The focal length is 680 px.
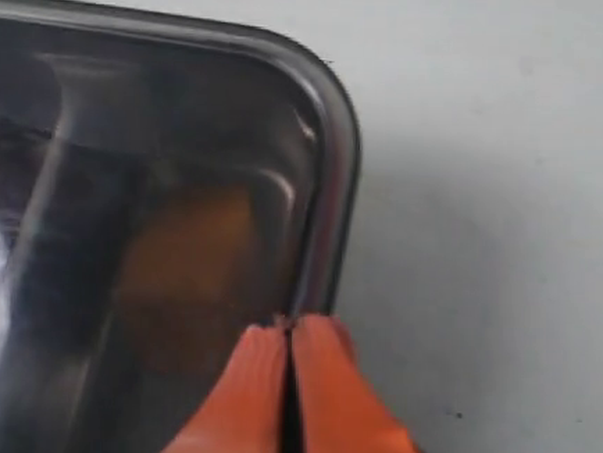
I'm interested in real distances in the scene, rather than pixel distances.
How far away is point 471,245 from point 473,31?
0.306 ft

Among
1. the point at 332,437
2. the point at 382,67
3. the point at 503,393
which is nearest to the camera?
the point at 332,437

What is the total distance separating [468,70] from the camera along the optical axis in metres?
0.275

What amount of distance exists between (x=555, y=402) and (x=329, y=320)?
14.3 centimetres

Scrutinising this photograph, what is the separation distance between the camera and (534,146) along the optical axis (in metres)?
0.261

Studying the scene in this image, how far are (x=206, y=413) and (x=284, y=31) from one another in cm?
22.9

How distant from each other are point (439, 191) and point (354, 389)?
6.91 inches

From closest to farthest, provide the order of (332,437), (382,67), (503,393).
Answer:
(332,437) → (503,393) → (382,67)

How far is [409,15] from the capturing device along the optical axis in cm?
28.6

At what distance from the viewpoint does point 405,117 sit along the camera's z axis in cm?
27.0

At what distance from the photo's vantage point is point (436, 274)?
24.7 centimetres

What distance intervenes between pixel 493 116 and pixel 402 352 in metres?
0.099

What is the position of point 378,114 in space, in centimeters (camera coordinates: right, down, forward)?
(3.1, -4.5, 27.2)

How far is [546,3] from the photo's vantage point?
0.283 metres

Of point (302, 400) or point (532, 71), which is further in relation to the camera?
point (532, 71)

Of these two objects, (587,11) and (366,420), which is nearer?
(366,420)

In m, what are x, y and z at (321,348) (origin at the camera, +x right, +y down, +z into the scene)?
(0.003, 0.018, 0.104)

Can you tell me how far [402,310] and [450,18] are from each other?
12.6 cm

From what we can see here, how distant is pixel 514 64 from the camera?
27.4 centimetres

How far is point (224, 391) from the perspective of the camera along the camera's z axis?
0.300 feet

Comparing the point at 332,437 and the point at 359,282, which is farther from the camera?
the point at 359,282

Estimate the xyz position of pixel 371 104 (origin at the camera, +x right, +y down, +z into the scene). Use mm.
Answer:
(28, -49, 273)

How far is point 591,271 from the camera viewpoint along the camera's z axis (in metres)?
0.243
